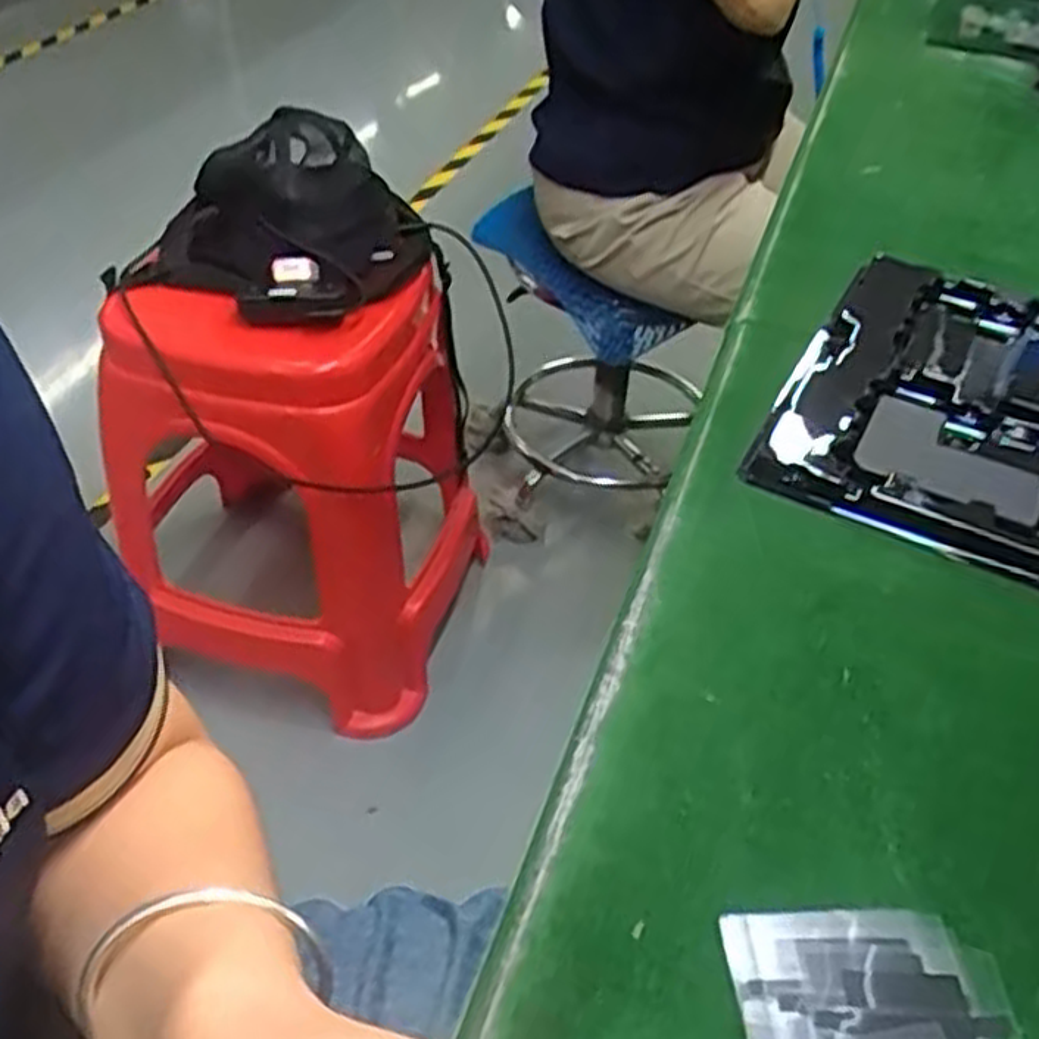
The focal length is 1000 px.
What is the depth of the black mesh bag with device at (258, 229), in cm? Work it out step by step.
Opposite edges: (130, 263), (427, 263)
True size ≈ 31.1 cm
Size in pixels = 427 - 130 = 297 px
Distance = focal length × true size / size in pixels = 1000 × 31.1 / 297 = 104.7 cm
